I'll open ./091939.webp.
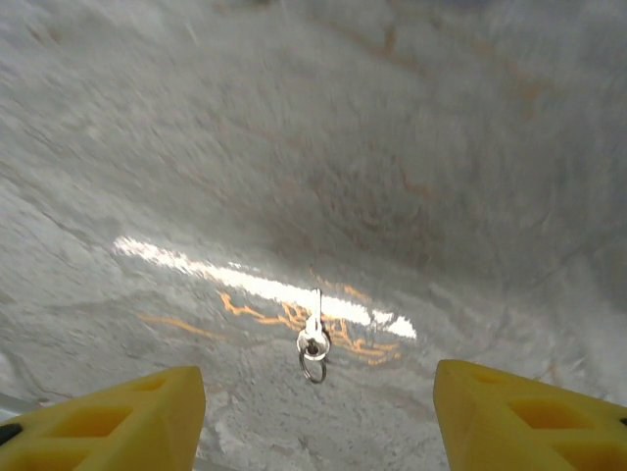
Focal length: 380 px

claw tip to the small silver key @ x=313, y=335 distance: 0.066 metres
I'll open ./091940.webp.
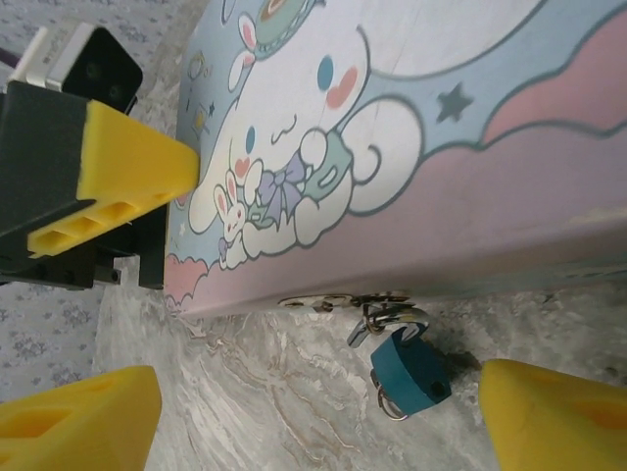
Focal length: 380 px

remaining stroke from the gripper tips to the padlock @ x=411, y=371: 0.020 metres
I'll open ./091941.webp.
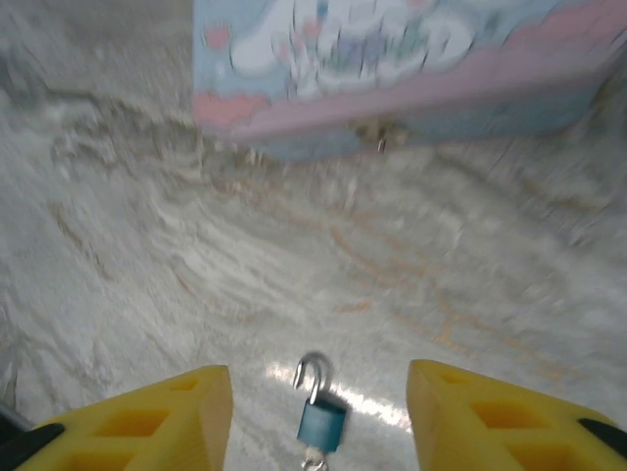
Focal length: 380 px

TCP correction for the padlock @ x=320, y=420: Right 0.003 metres; down 0.119 metres
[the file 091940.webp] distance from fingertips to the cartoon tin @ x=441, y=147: 0.064 metres
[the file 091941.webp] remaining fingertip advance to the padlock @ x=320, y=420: 0.085 metres
